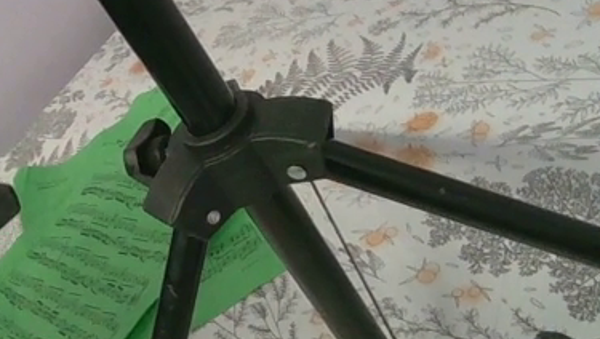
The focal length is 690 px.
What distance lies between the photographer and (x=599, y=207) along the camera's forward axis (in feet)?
1.367

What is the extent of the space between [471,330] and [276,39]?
39.0 centimetres

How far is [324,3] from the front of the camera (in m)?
0.705

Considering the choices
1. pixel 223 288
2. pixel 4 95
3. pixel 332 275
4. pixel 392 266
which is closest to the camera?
pixel 332 275

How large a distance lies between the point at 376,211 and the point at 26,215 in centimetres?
36.5

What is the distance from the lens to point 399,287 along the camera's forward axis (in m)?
0.431

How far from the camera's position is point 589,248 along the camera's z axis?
22.9 centimetres

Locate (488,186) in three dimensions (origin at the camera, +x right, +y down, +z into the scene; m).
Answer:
(0.114, 0.010, 0.458)

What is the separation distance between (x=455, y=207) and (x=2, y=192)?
7.93 inches

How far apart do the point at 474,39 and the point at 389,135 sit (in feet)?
0.361

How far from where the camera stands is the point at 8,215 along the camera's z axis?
30.8 cm

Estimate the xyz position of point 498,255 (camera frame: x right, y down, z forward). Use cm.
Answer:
(11.0, 4.8, 42.1)

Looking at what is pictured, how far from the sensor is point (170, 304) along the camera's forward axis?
23.3 cm

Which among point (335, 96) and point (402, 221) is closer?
point (402, 221)

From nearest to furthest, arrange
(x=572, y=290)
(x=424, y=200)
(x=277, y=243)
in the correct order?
1. (x=424, y=200)
2. (x=277, y=243)
3. (x=572, y=290)

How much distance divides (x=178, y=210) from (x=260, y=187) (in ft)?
0.093

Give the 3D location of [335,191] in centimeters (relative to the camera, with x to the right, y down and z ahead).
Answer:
(2.3, 1.5, 51.0)

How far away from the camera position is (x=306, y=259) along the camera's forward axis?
0.264m

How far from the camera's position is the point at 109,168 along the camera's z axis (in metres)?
0.647

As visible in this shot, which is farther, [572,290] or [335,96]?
[335,96]

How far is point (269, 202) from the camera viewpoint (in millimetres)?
237

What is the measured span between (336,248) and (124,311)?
0.165 m

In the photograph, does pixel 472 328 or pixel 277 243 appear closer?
pixel 277 243
